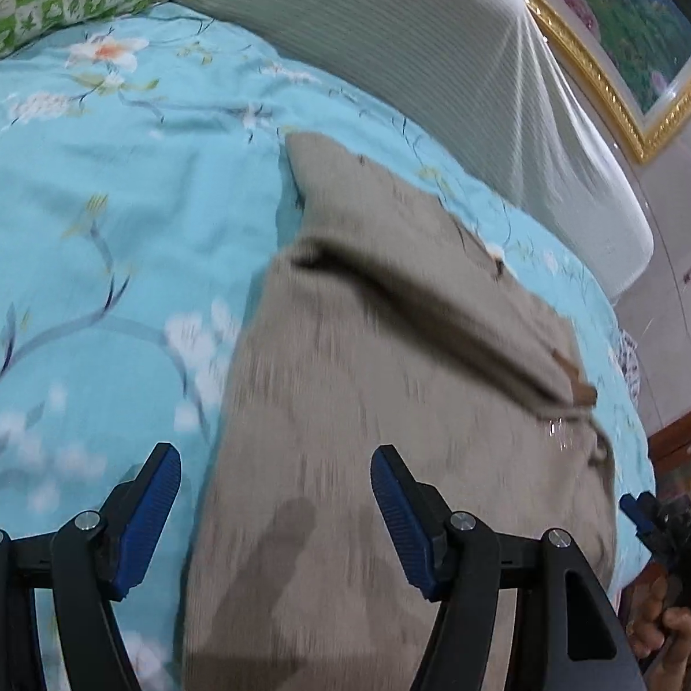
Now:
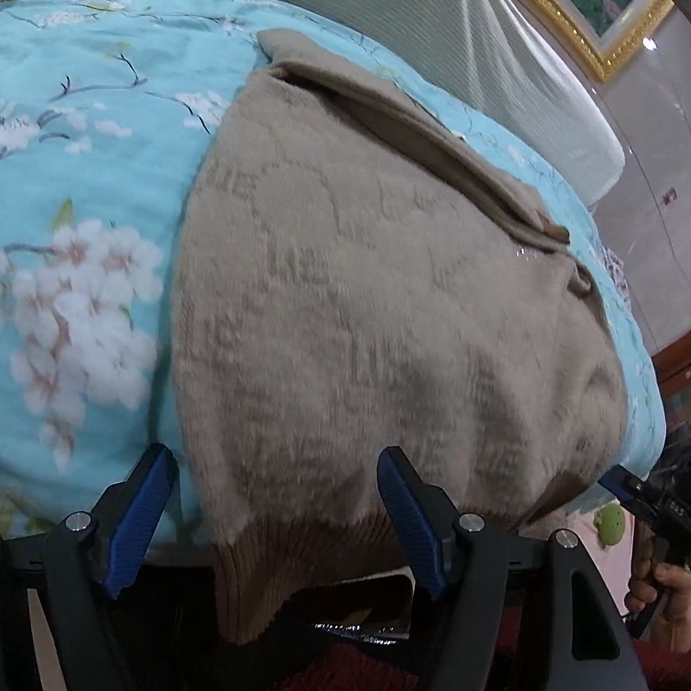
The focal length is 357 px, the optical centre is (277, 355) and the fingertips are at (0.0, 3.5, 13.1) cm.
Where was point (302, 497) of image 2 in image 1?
out of view
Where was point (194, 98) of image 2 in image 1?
[191, 332]
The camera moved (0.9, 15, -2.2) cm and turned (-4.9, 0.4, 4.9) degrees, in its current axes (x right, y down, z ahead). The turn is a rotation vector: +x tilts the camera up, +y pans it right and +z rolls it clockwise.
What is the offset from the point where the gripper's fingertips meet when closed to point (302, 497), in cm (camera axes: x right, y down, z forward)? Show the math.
Match in image 1: out of view, so can't triangulate
Depth by eye ≈ 11.9 cm
Right of the camera ≈ 0.9 cm
Down from the camera ≈ 5.0 cm
Offset = (right, down, depth) - fingertips = (0.9, 5.0, 11.9) - (0.0, 3.5, 13.1) = (0.9, 1.5, -1.2) cm
Is that point where the fingertips would close? maybe
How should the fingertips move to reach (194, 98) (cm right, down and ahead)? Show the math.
Match in image 1: (191, 332)
Lens distortion: too large to triangulate
Depth by eye ≈ 17.8 cm
Right of the camera ≈ -5.2 cm
Down from the camera ≈ -16.3 cm
Offset = (right, down, depth) - fingertips = (-5.2, -16.3, 17.8) - (0.0, 3.5, 13.1) = (-5.2, -19.8, 4.7) cm
Is that point where the fingertips would close? no
